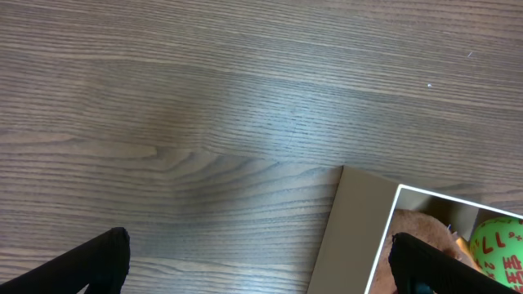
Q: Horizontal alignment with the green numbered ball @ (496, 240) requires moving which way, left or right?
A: right
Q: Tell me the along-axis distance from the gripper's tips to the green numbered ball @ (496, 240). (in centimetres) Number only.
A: 9.8
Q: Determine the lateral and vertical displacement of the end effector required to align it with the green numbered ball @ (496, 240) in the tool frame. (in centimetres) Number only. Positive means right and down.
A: (20.2, 9.9)
